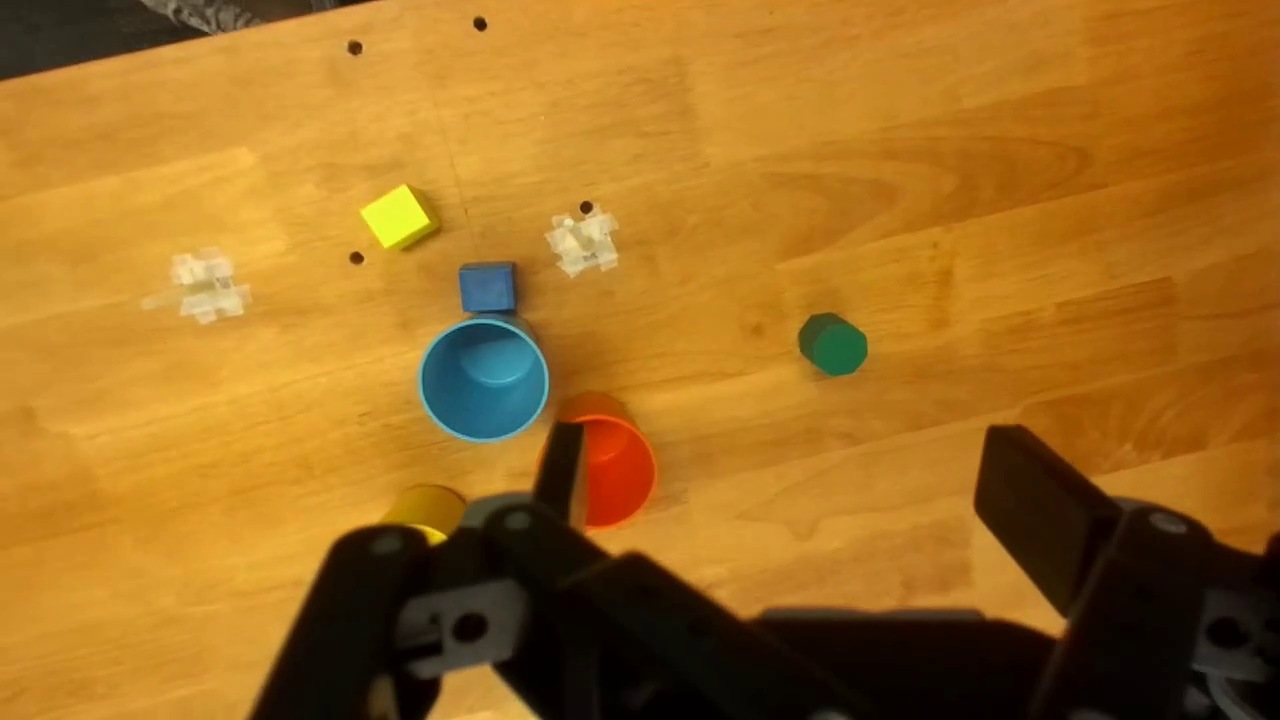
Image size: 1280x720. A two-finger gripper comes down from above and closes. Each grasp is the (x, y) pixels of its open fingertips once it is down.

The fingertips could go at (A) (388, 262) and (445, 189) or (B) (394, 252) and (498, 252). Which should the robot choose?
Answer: A

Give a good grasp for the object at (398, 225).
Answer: [[370, 240], [441, 194]]

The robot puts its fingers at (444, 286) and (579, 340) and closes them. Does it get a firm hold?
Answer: No

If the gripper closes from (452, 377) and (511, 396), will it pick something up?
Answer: No

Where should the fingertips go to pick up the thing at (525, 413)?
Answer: [[422, 341], [554, 395]]

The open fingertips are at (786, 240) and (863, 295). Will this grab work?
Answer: No

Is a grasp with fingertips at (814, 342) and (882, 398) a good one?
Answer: No

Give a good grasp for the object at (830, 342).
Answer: [[802, 372], [850, 307]]

